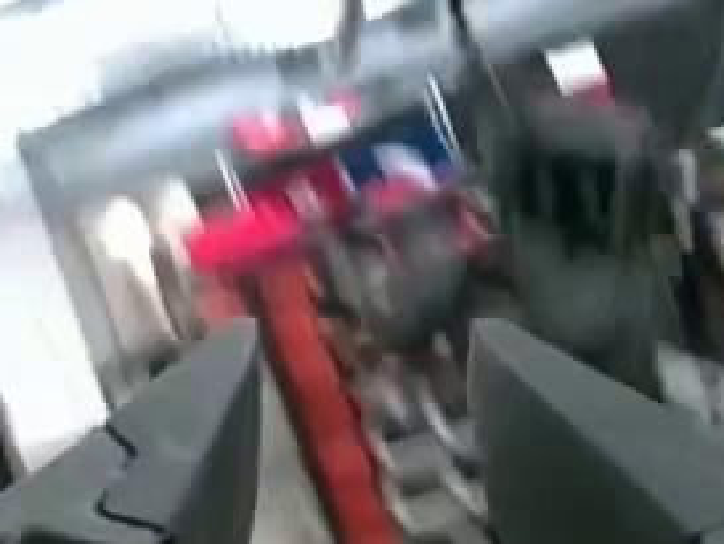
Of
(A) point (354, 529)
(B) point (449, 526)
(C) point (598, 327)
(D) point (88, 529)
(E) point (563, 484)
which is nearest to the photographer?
(D) point (88, 529)

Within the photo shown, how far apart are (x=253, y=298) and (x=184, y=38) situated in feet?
7.505

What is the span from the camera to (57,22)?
398.8 centimetres

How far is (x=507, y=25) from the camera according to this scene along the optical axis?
4544mm

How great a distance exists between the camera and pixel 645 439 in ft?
0.249

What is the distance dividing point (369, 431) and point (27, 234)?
270.5 centimetres

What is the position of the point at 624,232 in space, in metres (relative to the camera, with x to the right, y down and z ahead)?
(0.098, -0.016, 0.335)

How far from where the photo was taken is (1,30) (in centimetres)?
396.7

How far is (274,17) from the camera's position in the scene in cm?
427.3

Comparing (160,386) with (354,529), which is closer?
(160,386)

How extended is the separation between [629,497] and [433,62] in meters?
4.494

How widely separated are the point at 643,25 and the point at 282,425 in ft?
10.314

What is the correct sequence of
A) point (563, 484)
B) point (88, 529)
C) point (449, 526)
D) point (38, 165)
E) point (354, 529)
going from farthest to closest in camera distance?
point (38, 165)
point (354, 529)
point (449, 526)
point (563, 484)
point (88, 529)

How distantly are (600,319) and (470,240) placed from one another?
0.065 metres

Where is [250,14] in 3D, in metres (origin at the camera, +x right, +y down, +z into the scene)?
(-0.570, -1.303, 4.222)

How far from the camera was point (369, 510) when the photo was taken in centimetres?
235.8

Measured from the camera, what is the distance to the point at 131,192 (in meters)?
4.182

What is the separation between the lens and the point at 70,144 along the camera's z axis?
4126mm

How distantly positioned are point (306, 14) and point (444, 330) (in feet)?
13.920

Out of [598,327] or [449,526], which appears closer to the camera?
[598,327]

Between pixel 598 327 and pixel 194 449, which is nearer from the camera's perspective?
pixel 194 449

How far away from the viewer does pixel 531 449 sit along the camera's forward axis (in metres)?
0.088

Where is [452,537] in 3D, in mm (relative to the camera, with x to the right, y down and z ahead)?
(201, 612, 2069)
